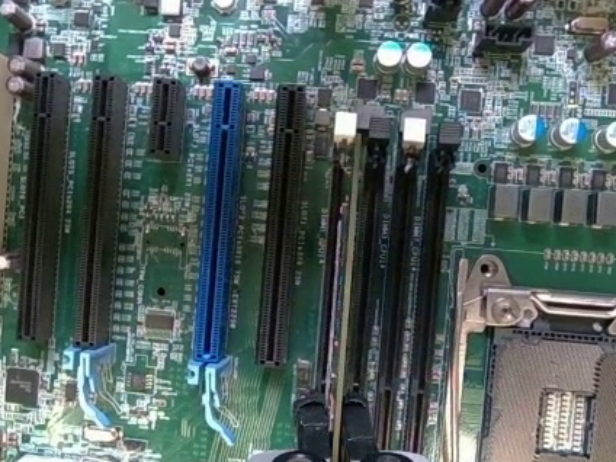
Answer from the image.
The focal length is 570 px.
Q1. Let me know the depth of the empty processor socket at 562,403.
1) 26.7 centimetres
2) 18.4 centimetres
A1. 2

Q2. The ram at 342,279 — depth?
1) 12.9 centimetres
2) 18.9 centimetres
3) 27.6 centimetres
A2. 2

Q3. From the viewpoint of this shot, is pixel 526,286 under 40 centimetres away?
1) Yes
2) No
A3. 1

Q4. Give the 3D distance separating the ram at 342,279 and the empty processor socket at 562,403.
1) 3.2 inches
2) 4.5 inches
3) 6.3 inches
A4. 1

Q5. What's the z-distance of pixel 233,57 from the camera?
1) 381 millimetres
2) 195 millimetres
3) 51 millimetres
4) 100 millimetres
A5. 2

